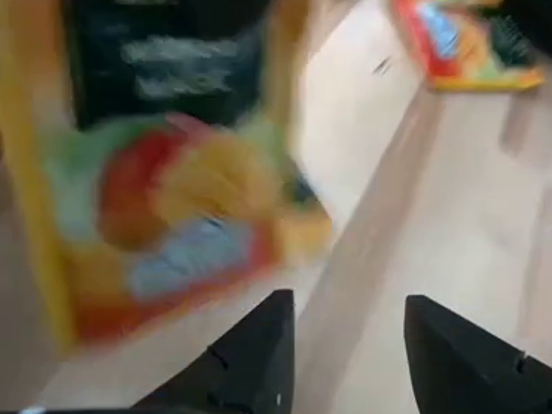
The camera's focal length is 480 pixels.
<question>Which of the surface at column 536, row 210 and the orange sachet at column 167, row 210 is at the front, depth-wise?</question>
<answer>The orange sachet at column 167, row 210.</answer>
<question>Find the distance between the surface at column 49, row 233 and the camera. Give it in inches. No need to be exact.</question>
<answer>4 in.</answer>
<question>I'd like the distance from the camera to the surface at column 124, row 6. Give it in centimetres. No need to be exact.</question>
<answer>8 cm.</answer>
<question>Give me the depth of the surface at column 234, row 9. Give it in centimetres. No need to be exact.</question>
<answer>9 cm.</answer>
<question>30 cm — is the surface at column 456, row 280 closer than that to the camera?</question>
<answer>Yes.</answer>
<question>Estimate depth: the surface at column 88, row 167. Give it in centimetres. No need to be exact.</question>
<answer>9 cm.</answer>
